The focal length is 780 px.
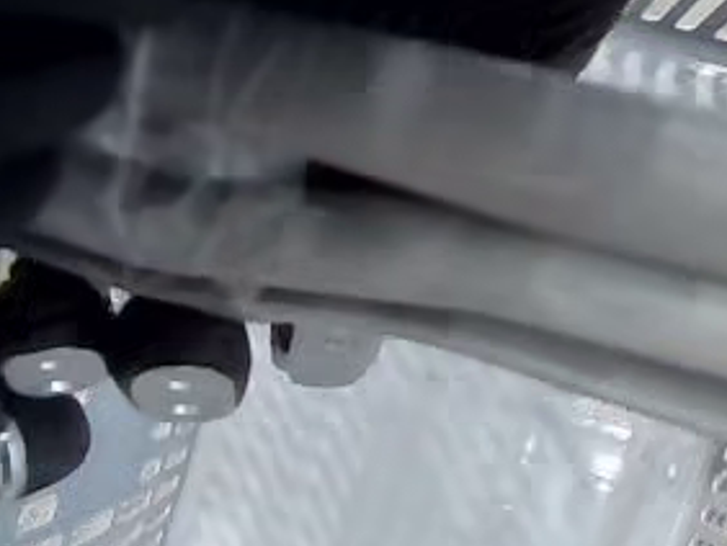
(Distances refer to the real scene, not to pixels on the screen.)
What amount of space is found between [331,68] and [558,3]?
0.02 m

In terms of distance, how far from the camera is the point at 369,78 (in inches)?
2.64

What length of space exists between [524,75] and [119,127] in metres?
0.03

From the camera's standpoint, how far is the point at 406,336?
0.254 feet

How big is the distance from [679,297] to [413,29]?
0.108ft

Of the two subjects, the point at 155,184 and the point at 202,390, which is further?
the point at 202,390

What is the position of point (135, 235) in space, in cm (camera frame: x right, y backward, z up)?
(-2.1, -7.1, 0.4)

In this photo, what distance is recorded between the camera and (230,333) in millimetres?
96

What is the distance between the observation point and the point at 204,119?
6.9cm

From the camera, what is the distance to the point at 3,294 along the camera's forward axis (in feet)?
0.30

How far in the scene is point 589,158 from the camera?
6.5 cm

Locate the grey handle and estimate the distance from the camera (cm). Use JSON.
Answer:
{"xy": [617, 263], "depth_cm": 6.9}

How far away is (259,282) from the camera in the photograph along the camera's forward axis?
0.07m

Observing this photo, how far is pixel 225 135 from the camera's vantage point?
0.07 metres

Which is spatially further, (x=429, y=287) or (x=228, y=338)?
(x=228, y=338)

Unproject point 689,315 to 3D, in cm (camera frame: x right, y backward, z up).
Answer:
(2.5, -6.8, -0.4)

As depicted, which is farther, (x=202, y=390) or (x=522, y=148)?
(x=202, y=390)
